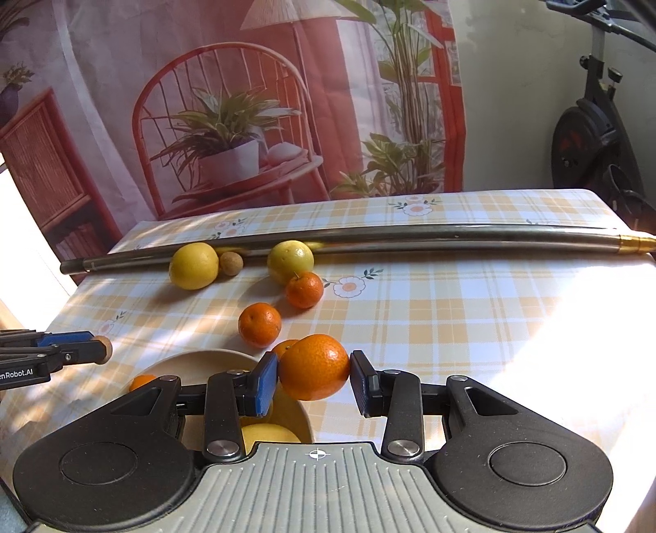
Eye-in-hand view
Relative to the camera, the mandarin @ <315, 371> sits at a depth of 0.129 m.
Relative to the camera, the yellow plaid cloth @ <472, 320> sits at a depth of 0.232 m.
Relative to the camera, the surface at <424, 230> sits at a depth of 0.294 m.
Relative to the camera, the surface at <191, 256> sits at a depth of 0.325 m.
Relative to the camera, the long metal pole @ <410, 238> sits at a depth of 0.298 m.
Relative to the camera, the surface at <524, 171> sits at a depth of 1.061 m.
